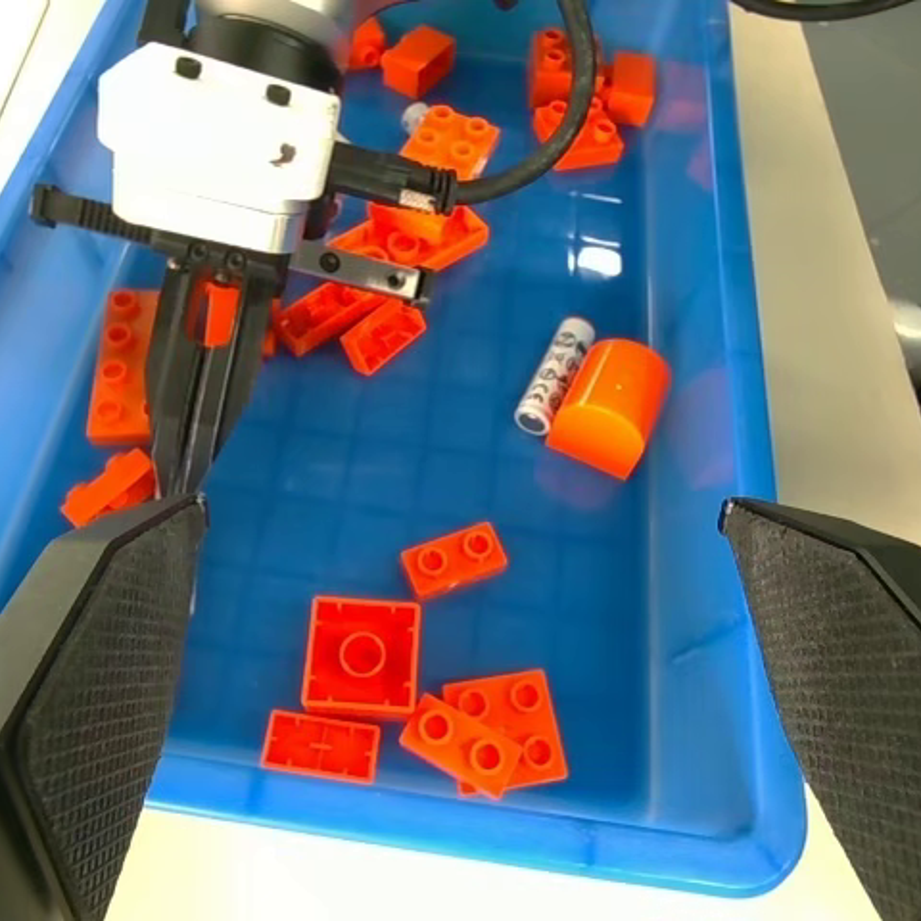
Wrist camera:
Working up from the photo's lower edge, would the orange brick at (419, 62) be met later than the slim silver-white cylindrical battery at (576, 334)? Yes.
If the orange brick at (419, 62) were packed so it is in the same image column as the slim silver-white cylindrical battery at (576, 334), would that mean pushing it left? No.
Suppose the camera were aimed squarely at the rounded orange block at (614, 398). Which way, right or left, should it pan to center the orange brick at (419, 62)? Left.
